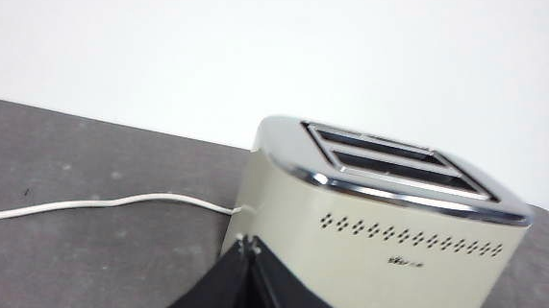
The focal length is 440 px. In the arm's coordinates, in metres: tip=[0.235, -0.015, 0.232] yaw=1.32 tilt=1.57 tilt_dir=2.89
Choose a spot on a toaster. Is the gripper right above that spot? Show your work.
Toaster: pixel (386, 239)
Where the gripper would land: below the image
Error right in the image ≈ 0.134 m
Error up in the image ≈ 0.188 m
Image right, in the arm's axes = (cos(yaw), sin(yaw)) = (cos(1.32), sin(1.32)) = (0.248, 0.969)
Image up, in the arm's axes = (-sin(yaw), cos(yaw)) = (-0.969, 0.248)
Move = error right × image right + error up × image up = 0.134 × (0.248, 0.969) + 0.188 × (-0.969, 0.248) = (-0.149, 0.176) m
New position = tip + move = (0.235, -0.015) + (-0.149, 0.176) = (0.086, 0.161) m
Length of the move = √((-0.149)² + 0.176²) = 0.231 m
Lined up (within 0.02 m)? 0.231 ≥ 0.02, so no
